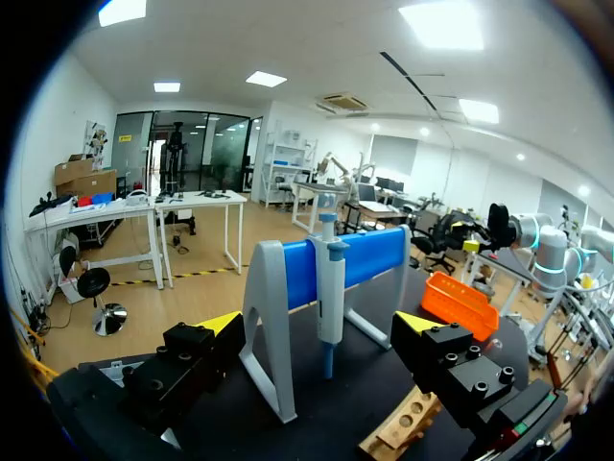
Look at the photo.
the spot at (206, 181) depth (from camera) (m):
4.82
point-to-point distance the spot at (243, 175)–the spot at (264, 129) (m):
1.70
the spot at (260, 183) depth estimate (m):
4.62
more remote of the spot at (386, 141) and the spot at (264, 129):
spot at (386, 141)
farther target (the spot at (243, 175), the spot at (304, 117)):
spot at (243, 175)
